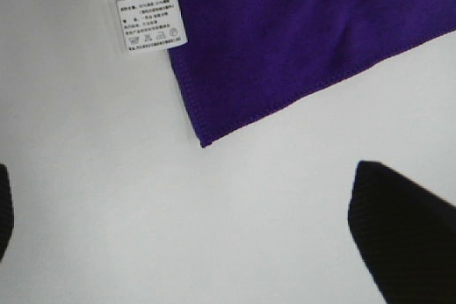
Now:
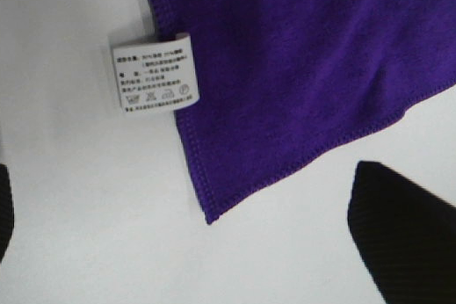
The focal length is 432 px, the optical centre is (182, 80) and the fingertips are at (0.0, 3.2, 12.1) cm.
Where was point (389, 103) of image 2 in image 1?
[359, 55]
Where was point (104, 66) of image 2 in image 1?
[112, 16]
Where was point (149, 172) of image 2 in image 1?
[151, 102]
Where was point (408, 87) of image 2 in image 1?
[375, 42]
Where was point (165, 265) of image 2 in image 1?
[168, 182]
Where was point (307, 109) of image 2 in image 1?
[283, 57]
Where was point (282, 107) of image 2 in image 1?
[260, 55]
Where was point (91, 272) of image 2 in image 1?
[109, 188]
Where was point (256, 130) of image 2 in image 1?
[240, 73]
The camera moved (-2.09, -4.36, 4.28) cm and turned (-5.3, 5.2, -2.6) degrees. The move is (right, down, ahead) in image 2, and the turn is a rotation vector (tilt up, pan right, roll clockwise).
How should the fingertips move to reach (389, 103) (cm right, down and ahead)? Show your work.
Match in image 1: (359, 55)
Lens distortion: small
With the camera's turn undone = (359, 55) rotated by (5.3, -5.2, 2.6) degrees = (318, 23)
Disparity in y = 23 - 103 = -80 px
Pixels from centre = 23 - 80 = -57 px
Depth = (focal length × move down - pixels from centre × move ahead) / disparity = (432 × (-4.36) - (-57) × 4.28) / (-80) = (-1883.52 - (-243.96)) / (-80) = -1639.56 / (-80) = 20.5 cm
Right of the camera = (x - centre x) × depth / focal length = (389 - 182) × 20.5 / 432 = 9.8 cm
Down from the camera = (y - centre y) × depth / focal length = (103 - 80) × 20.5 / 432 = 1.1 cm
Offset = (right, down, depth) - fingertips = (9.8, 1.1, 20.5) - (0.0, 3.2, 12.1) = (9.8, -2.1, 8.4) cm
Between the fingers? no
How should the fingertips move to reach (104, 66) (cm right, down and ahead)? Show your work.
Match in image 1: (112, 16)
Lens distortion: small
With the camera's turn undone = (112, 16) rotated by (5.3, -5.2, 2.6) degrees = (73, -31)
Disparity in y = -31 - 66 = -97 px
Pixels from centre = -31 - 80 = -111 px
Depth = (focal length × move down - pixels from centre × move ahead) / disparity = (432 × (-4.36) - (-111) × 4.28) / (-97) = (-1883.52 - (-475.08)) / (-97) = -1408.44 / (-97) = 14.5 cm
Right of the camera = (x - centre x) × depth / focal length = (104 - 182) × 14.5 / 432 = -2.6 cm
Down from the camera = (y - centre y) × depth / focal length = (66 - 80) × 14.5 / 432 = -0.5 cm
Offset = (right, down, depth) - fingertips = (-2.6, -0.5, 14.5) - (0.0, 3.2, 12.1) = (-2.6, -3.7, 2.4) cm
Between the fingers? no
